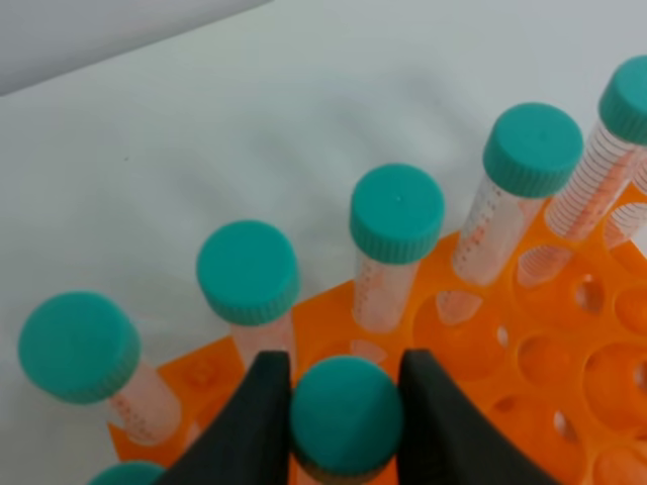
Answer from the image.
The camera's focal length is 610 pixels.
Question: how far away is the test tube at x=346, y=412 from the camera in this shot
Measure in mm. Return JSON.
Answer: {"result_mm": 105}

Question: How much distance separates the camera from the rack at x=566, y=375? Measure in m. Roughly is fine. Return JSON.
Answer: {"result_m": 0.19}

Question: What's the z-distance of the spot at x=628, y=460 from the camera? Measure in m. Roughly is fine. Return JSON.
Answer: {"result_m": 0.18}

